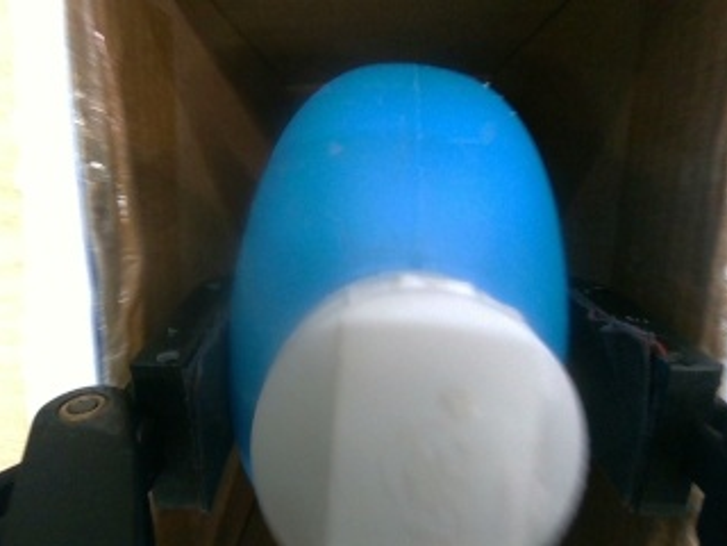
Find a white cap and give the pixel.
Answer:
(419, 415)

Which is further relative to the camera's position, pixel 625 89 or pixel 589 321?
pixel 625 89

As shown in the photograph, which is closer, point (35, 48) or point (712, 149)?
point (712, 149)

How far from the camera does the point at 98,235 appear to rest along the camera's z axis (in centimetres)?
7.7

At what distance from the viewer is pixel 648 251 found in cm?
8.3

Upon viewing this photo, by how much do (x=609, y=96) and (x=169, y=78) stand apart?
93mm

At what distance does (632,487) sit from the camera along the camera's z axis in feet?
0.24

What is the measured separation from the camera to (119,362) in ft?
0.23

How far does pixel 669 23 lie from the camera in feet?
0.29

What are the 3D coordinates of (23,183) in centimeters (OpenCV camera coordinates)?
(-17.6, -4.7, 24.9)

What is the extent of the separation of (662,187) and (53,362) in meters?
0.29

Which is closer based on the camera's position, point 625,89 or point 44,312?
point 625,89

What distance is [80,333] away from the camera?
0.26m

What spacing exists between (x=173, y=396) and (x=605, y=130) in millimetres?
103

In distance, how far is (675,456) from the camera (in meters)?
0.07

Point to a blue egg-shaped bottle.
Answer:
(403, 192)

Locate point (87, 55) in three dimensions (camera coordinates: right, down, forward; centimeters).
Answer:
(-4.1, -3.2, 7.1)

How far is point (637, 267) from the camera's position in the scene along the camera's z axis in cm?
8.2

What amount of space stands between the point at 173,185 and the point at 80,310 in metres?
0.19
